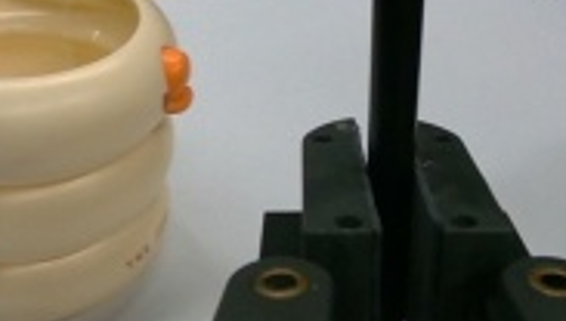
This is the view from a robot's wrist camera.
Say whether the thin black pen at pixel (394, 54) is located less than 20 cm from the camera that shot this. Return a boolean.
true

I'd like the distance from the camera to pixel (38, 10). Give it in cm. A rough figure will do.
approx. 25 cm

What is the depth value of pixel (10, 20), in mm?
approx. 251 mm

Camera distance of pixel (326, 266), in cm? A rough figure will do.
approx. 8 cm

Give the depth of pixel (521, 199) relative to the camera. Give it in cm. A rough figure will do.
approx. 33 cm

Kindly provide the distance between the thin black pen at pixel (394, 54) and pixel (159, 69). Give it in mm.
approx. 129 mm

